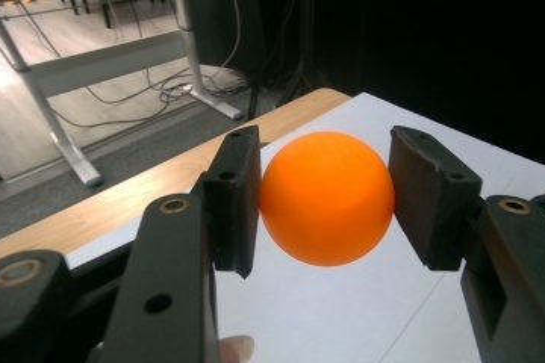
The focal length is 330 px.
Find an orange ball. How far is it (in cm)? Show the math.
Location: (327, 195)
Endpoints: (327, 132), (327, 265)
Size in the image = 265 - 132 = 133 px
True size: about 4.4 cm
Depth = focal length * true size / size in the image = 330 * 4.4 / 133 = 10.9 cm
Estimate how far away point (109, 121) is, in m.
1.82
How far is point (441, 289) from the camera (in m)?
0.32
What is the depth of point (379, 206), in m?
0.10
